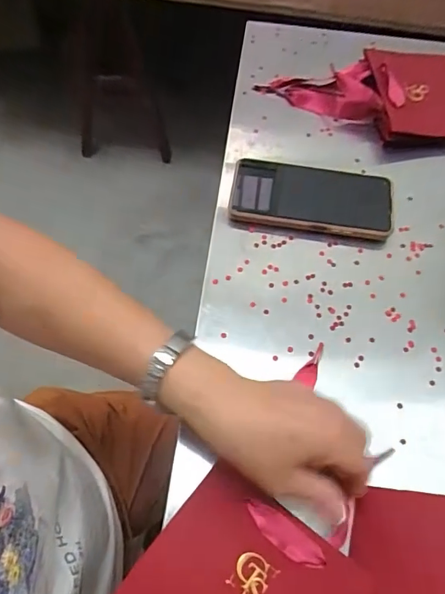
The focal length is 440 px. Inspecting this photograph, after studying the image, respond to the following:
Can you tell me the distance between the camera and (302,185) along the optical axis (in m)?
0.47

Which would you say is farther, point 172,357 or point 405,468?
point 405,468

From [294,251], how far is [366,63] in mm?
276

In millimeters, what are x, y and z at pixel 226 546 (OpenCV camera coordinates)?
(3, 181, 296)

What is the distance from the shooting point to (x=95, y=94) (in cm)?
160.9

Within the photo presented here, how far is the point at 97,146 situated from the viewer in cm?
176.8

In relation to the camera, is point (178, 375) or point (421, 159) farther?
point (421, 159)

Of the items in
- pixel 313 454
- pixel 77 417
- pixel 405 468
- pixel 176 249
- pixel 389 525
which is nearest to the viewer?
pixel 313 454

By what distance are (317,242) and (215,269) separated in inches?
4.28

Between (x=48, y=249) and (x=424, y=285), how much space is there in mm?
338

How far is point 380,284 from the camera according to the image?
0.43m

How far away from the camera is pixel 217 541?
299 mm

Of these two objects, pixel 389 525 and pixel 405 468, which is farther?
pixel 405 468

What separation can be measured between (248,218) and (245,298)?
0.294 ft

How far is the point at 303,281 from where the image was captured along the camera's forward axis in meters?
0.42

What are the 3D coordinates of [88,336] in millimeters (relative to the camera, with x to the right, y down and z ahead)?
(-90, 28, 294)

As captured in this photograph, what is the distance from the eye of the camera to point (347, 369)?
1.239ft

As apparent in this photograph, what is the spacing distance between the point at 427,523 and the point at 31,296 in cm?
31.0

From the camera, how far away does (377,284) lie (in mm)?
426

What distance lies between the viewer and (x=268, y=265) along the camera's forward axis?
1.414ft

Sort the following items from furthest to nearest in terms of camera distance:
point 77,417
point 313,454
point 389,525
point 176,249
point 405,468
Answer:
1. point 176,249
2. point 77,417
3. point 405,468
4. point 389,525
5. point 313,454

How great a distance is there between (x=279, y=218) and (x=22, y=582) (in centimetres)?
36.5

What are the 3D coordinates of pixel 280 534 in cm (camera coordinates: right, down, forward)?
(4.1, 16.8, 29.0)
